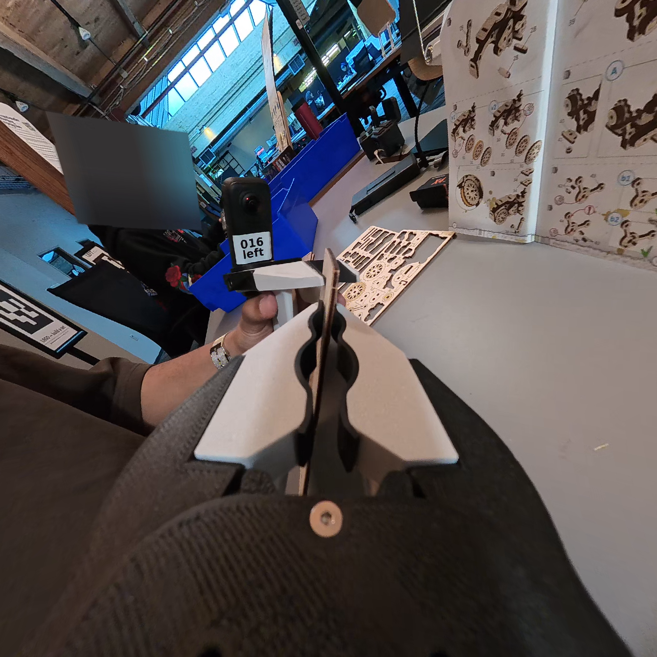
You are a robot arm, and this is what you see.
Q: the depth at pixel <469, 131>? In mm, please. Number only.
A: 224
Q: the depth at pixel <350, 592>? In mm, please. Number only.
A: 42
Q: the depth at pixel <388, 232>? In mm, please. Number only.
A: 398
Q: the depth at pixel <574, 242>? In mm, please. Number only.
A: 194
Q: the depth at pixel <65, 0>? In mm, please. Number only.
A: 3255
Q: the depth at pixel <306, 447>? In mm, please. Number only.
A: 76
